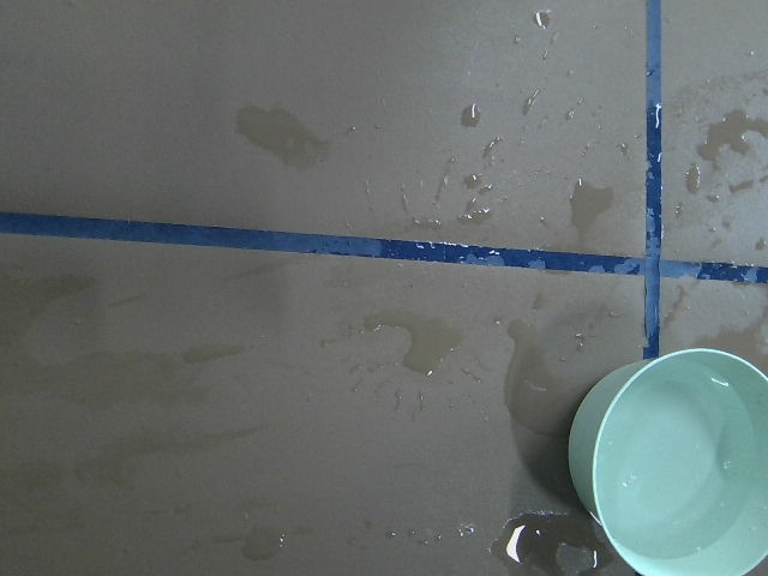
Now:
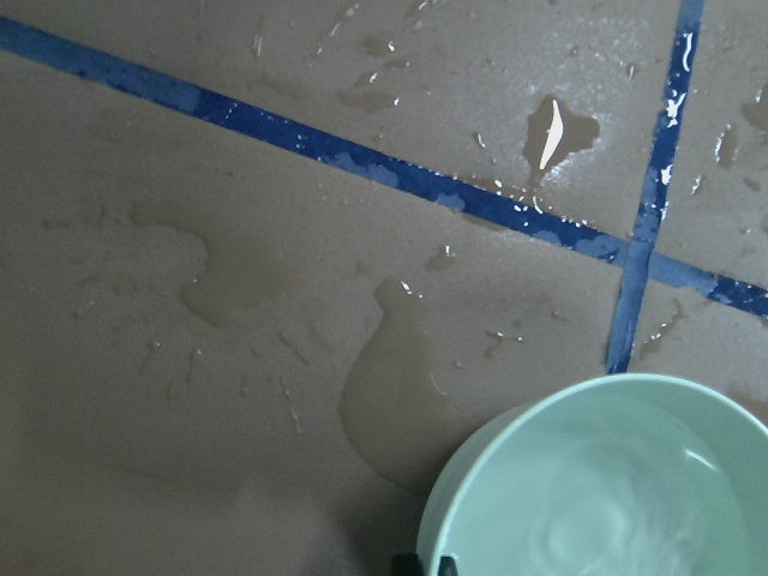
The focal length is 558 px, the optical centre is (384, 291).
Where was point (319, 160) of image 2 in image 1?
[457, 262]
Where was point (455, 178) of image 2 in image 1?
[536, 249]
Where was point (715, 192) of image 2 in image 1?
[690, 211]
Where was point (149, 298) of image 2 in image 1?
[388, 369]
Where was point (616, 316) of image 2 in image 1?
[646, 305]
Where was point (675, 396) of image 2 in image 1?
[692, 353]
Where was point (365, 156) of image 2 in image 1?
[482, 252]
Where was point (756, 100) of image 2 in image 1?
[704, 142]
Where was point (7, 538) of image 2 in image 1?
[353, 517]
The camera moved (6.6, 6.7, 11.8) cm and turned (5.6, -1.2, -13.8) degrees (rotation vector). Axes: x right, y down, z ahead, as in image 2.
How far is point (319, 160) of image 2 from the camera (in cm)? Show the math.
In image 1: (457, 262)
Lens distortion: small
Without the rotation = (457, 262) rotated by (-5.6, 1.2, 13.8) degrees = (467, 336)
Parallax in y = 336 - 160 = 176 px
Pixels from centre = 336 - 291 = 45 px
Depth = (focal length × move down - pixels from centre × move ahead) / parallax = (558 × 6.7 - 45 × 11.8) / 176 = (3738.6 - 531) / 176 = 3207.6 / 176 = 18.2 cm
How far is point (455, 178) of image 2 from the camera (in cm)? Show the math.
In image 1: (536, 249)
Lens distortion: small
Without the rotation = (536, 249) rotated by (-5.6, 1.2, 13.8) degrees = (548, 342)
Parallax in y = 342 - 178 = 164 px
Pixels from centre = 342 - 291 = 51 px
Depth = (focal length × move down - pixels from centre × move ahead) / parallax = (558 × 6.7 - 51 × 11.8) / 164 = (3738.6 - 601.8) / 164 = 3136.8 / 164 = 19.1 cm
